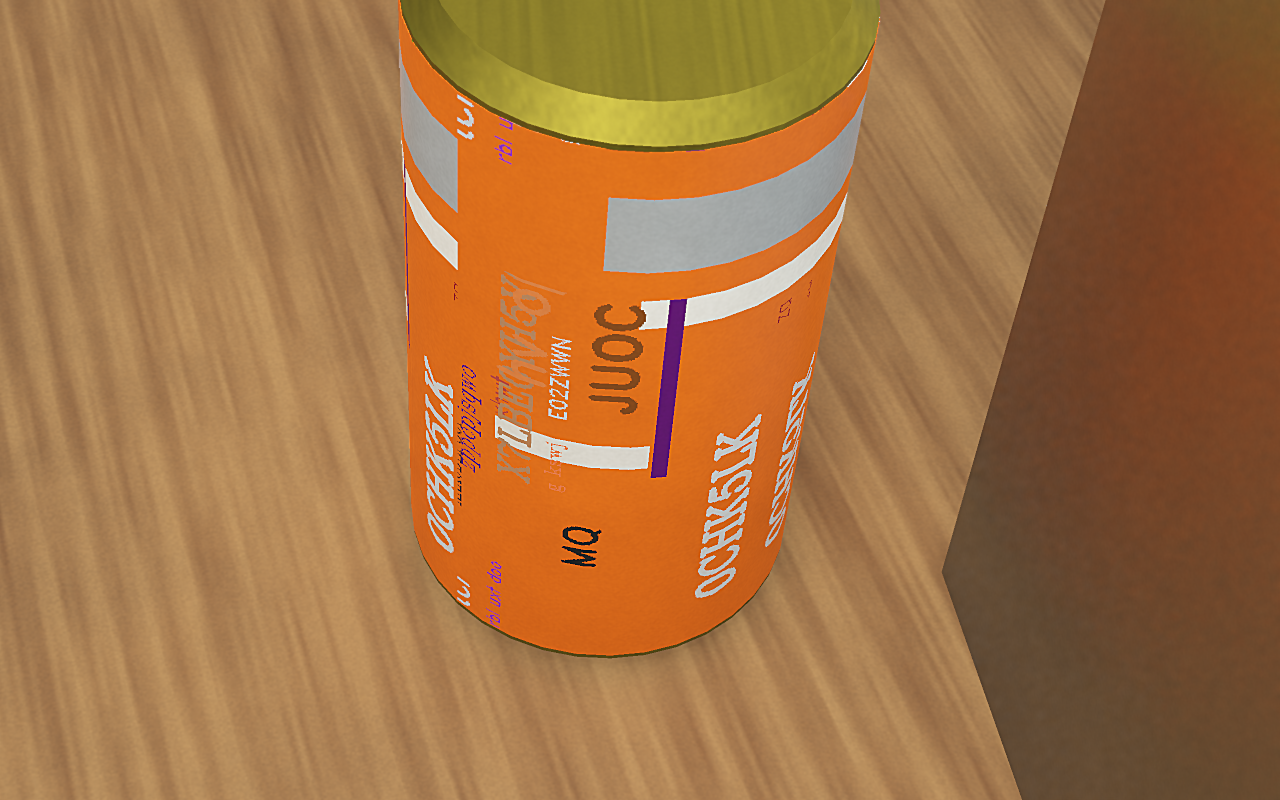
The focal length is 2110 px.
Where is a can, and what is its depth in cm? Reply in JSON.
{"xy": [617, 298], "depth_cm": 28.8}
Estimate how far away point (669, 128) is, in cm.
26.7
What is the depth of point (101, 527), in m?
0.369
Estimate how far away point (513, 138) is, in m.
0.272
